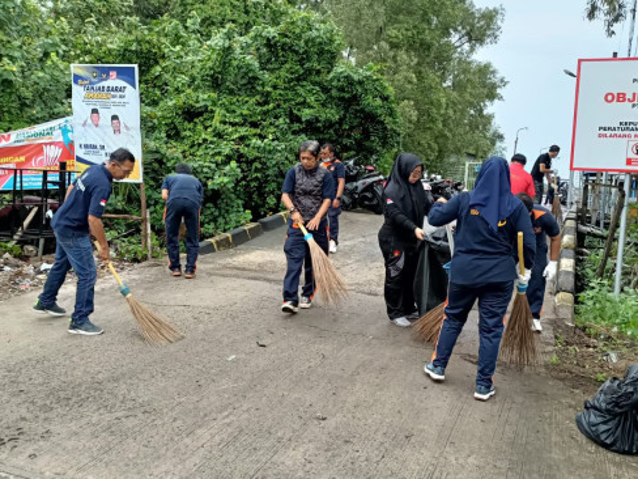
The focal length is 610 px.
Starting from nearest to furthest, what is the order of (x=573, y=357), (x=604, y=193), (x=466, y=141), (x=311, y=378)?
(x=311, y=378) → (x=573, y=357) → (x=604, y=193) → (x=466, y=141)

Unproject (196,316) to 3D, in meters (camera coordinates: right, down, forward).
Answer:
(-1.20, 0.75, 5.96)

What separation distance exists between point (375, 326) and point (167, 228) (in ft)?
11.2

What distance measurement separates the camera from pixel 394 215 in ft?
17.9

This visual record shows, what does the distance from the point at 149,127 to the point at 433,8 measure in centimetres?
1830

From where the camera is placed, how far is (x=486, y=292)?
4.07 m

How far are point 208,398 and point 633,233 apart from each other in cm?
943

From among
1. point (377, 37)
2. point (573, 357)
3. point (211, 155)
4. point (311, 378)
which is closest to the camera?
point (311, 378)

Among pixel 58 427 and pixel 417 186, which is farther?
pixel 417 186

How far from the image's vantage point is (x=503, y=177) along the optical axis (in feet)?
13.3

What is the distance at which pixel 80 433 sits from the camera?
3356mm

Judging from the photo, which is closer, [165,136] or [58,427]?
[58,427]

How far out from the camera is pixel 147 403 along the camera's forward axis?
12.5 ft

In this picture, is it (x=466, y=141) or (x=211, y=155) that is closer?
(x=211, y=155)

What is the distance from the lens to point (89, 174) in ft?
16.8

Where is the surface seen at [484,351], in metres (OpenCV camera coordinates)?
(1.10, 0.75, 4.05)

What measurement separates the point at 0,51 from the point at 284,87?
538cm

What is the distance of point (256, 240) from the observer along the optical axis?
10.9 metres

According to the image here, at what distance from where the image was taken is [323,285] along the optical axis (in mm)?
5969

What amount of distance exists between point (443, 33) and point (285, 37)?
56.5ft

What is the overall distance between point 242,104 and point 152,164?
8.16 ft

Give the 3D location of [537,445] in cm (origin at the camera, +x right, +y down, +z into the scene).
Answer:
(124, 117, 345)

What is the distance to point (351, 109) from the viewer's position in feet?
46.2
